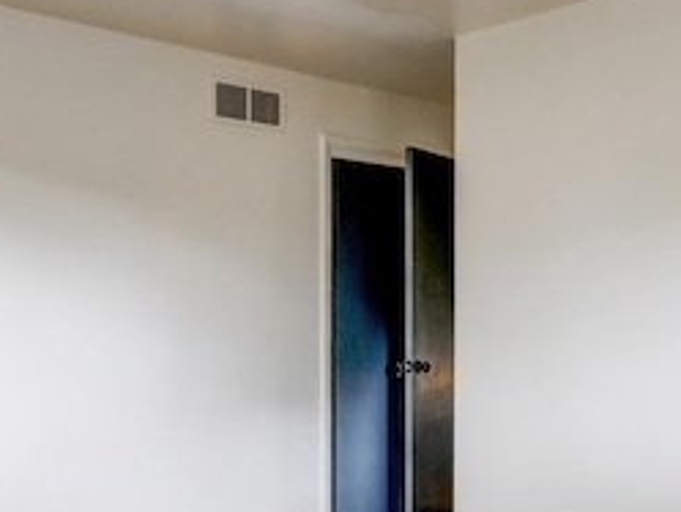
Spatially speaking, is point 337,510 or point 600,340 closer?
point 600,340

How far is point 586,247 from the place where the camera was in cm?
316

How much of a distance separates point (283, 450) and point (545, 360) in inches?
62.6

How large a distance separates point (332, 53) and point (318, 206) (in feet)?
2.65

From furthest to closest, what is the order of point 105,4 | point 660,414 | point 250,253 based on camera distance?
point 250,253 > point 105,4 > point 660,414

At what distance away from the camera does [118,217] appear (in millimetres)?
3835

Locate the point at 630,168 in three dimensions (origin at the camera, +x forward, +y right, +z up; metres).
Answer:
(3.04, 1.06, 0.32)

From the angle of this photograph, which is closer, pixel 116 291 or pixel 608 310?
pixel 608 310

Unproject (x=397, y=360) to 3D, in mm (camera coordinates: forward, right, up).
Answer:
(4809, 340, -597)

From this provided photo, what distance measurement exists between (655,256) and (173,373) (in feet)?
7.17

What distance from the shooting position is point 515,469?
3.37 m

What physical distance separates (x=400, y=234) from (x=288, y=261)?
83cm

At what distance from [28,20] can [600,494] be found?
115 inches

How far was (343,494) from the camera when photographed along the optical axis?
4.53m

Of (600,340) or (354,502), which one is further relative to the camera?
(354,502)

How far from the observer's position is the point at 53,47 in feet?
12.2

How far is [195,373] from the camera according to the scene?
4.02 metres

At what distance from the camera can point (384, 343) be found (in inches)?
188

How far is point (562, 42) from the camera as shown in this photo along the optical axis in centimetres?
330

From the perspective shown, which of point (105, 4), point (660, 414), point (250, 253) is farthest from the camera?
point (250, 253)

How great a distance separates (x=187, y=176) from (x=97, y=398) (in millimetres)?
1070

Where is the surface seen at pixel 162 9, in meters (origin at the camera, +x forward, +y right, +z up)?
(3.53, -0.67, 0.95)

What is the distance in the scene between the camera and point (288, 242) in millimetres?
4360
